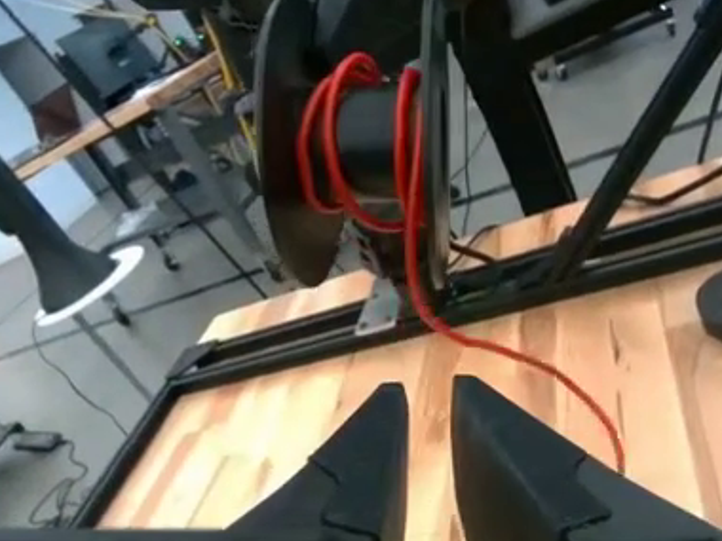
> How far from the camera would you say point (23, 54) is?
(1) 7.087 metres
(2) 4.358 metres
2
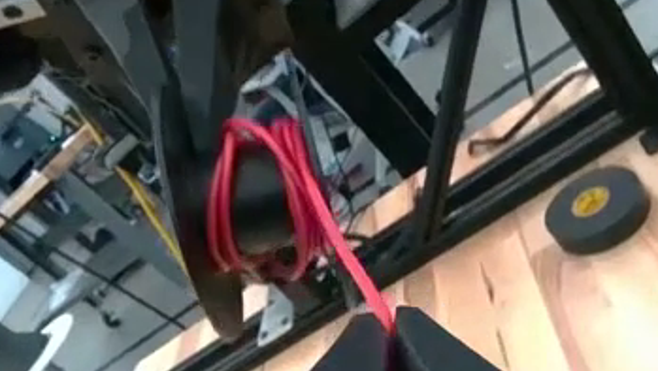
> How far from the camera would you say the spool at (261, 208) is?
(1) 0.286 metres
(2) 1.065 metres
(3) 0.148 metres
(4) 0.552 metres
3
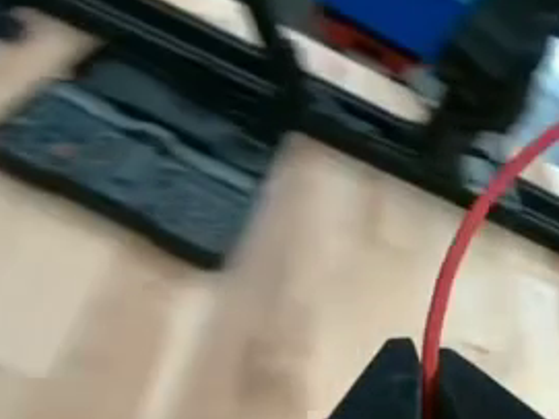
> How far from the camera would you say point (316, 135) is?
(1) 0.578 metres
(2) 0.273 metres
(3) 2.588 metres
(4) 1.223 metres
1
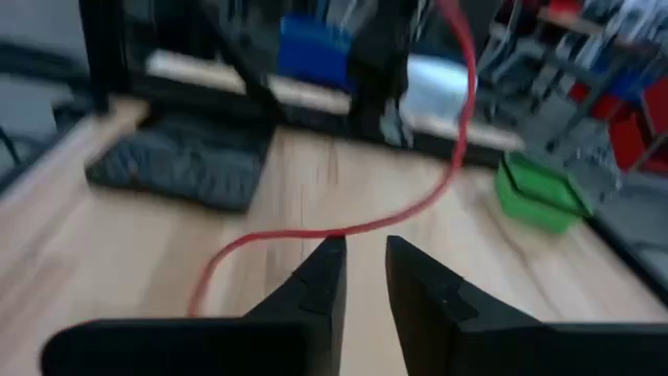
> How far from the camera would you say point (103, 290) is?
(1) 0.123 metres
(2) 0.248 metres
2
